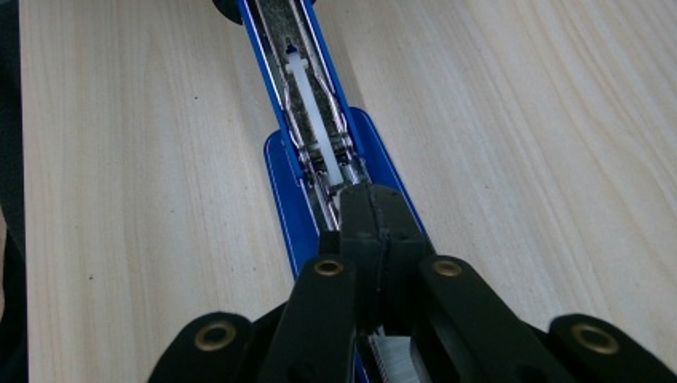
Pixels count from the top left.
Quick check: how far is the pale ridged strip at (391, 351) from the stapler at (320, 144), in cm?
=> 7 cm
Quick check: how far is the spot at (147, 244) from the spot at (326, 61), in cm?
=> 11 cm
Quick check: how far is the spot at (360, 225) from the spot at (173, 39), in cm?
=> 16 cm
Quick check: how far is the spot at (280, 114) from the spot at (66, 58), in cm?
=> 14 cm
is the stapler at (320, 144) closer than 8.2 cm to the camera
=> no
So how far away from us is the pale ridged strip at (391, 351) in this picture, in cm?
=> 10 cm
